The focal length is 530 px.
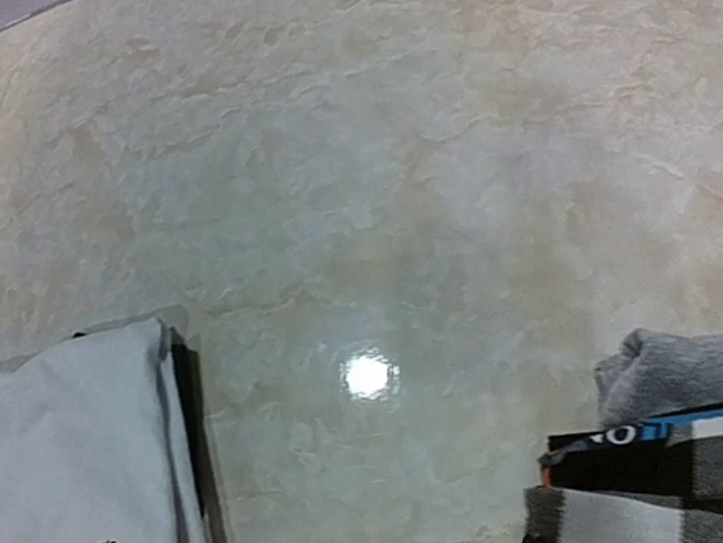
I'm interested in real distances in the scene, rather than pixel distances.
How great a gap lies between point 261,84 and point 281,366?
20.3cm

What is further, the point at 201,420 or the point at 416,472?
the point at 201,420

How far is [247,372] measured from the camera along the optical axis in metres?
0.290

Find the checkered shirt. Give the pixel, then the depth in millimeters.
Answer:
[683,539], 123 millimeters

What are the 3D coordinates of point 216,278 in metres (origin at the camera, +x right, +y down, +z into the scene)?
(-0.088, 0.004, 0.313)

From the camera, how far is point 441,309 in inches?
11.16

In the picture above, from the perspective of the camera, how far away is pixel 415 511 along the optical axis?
0.819ft

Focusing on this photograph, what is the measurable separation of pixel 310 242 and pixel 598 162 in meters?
0.183

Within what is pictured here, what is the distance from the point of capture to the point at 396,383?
0.274m

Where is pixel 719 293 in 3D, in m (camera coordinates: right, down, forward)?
(0.208, 0.009, 0.257)

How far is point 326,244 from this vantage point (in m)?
0.308

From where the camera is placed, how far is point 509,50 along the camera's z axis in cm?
33.4

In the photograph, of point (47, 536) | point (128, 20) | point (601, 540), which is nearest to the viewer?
point (601, 540)

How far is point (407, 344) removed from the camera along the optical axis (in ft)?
0.919

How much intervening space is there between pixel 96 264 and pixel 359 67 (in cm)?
22.9

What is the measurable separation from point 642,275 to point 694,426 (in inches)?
4.56

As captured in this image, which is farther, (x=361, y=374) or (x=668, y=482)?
(x=361, y=374)

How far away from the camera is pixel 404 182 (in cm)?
31.3
